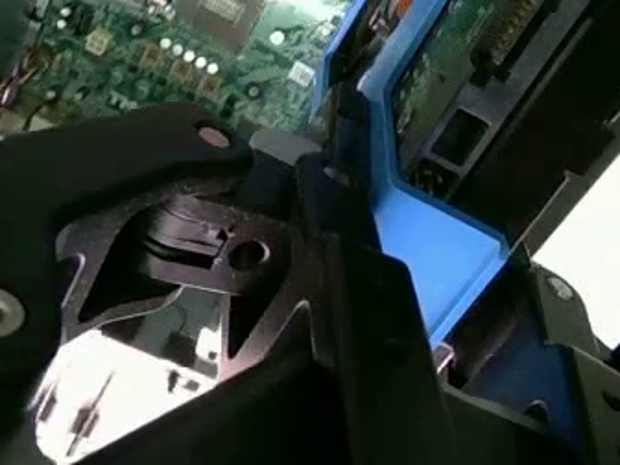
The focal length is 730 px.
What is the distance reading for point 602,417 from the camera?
0.297ft

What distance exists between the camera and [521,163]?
0.418 feet

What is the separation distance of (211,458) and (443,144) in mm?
79

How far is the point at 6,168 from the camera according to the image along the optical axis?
0.09m

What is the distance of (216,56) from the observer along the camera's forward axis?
42.3cm

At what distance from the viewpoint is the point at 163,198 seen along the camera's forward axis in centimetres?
9.8

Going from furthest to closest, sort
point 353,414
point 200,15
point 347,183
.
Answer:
1. point 200,15
2. point 347,183
3. point 353,414

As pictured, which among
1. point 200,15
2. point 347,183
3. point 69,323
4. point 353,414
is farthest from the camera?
point 200,15

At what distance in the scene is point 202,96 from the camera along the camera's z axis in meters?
0.44

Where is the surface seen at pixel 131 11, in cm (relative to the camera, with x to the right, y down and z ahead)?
(-9.9, -12.4, 41.3)

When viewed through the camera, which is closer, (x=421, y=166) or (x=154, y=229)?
(x=154, y=229)

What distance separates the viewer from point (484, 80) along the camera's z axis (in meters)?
0.12

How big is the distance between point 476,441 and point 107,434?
0.59 metres

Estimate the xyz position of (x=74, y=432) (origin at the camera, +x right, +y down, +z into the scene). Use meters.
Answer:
(-0.187, 0.160, 0.602)

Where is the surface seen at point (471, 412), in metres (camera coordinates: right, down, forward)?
(0.020, 0.022, 0.089)

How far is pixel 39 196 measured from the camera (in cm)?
8.4

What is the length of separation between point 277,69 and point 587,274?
262 mm

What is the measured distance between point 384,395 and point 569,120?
6.8 centimetres

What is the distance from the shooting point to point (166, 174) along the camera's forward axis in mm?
97

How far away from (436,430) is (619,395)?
0.118 ft

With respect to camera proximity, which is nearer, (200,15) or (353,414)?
(353,414)

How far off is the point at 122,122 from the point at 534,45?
2.62 inches

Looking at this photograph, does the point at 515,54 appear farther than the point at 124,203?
Yes
